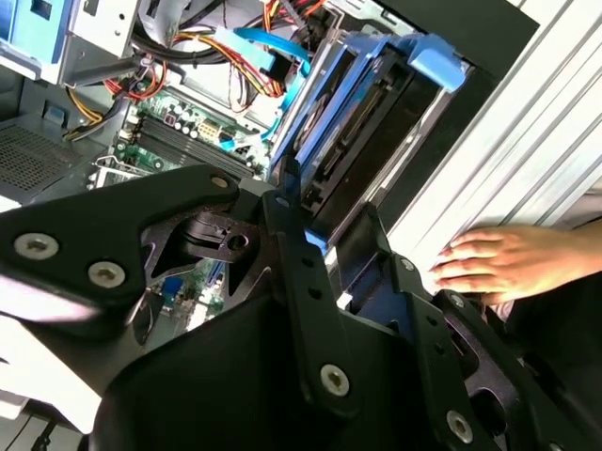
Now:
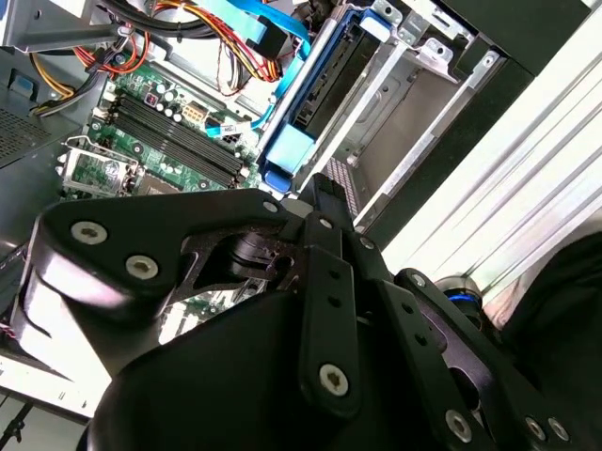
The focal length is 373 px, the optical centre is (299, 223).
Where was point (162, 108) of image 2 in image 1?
[179, 127]
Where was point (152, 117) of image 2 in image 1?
[171, 135]
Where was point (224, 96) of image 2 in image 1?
[234, 112]
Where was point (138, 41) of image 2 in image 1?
[157, 69]
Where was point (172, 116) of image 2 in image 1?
[189, 133]
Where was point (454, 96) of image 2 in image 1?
[435, 100]
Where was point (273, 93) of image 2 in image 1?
[279, 107]
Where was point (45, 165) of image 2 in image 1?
[78, 184]
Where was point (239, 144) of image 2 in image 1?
[250, 154]
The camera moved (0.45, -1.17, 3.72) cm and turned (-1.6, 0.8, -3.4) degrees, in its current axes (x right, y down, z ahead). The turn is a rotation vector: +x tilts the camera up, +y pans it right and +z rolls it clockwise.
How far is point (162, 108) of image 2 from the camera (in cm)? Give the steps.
Match in image 1: (179, 127)
Lens distortion: small
Corrected for the turn = (179, 127) rotated by (1.6, -0.8, 3.4) degrees = (179, 108)
Disparity in x = 179 - 162 = 17 px
Pixels from centre = 179 - 299 = -120 px
Depth = (focal length * move right - pixels from centre * move ahead) / disparity = (373 * 0.45 - (-120) * 3.72) / 17 = (167.85 - (-446.4)) / 17 = 614.25 / 17 = 36.1 cm
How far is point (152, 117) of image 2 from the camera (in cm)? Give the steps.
Match in image 1: (171, 135)
Lens distortion: small
Corrected for the turn = (171, 135) rotated by (1.6, -0.8, 3.4) degrees = (170, 116)
Disparity in x = 170 - 152 = 18 px
Pixels from centre = 170 - 299 = -129 px
Depth = (focal length * move right - pixels from centre * move ahead) / disparity = (373 * 0.45 - (-129) * 3.72) / 18 = (167.85 - (-479.88)) / 18 = 647.73 / 18 = 36.0 cm
